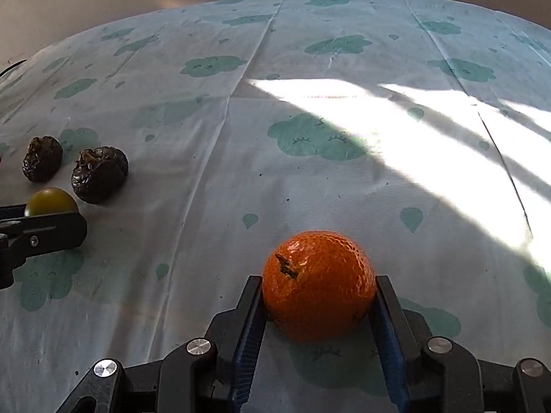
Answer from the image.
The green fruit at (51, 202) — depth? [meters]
0.128 meters
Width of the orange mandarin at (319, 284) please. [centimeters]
3.8 centimeters
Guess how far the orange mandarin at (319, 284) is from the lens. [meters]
0.096 meters
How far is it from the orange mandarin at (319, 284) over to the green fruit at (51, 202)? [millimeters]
147 millimeters
